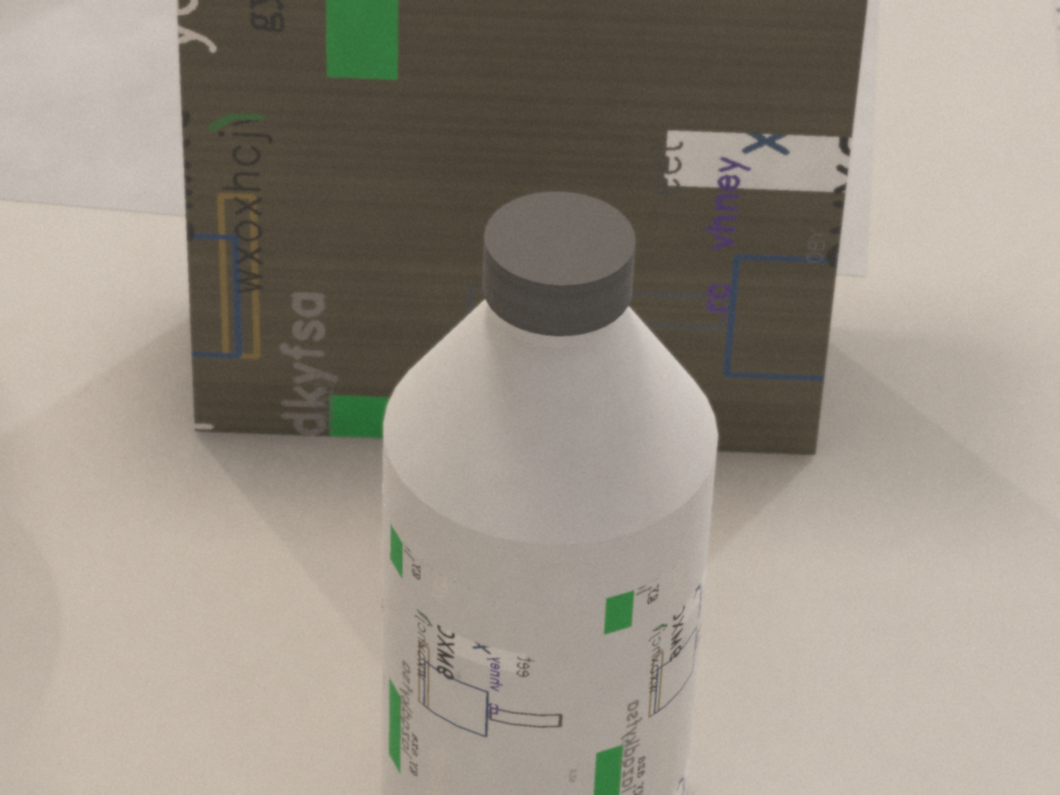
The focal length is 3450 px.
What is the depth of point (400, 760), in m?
0.755
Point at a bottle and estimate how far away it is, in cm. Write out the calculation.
Location: (545, 529)
Opposite edges: (382, 492), (712, 495)
Size in the image = sqrt((712 - 382)^2 + (495 - 492)^2) = 330 px
Physical size: about 6.8 cm
Depth = focal length * physical size / size in the image = 3450 * 6.8 / 330 = 71.1 cm
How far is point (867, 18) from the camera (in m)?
1.037
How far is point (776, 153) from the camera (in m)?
0.823
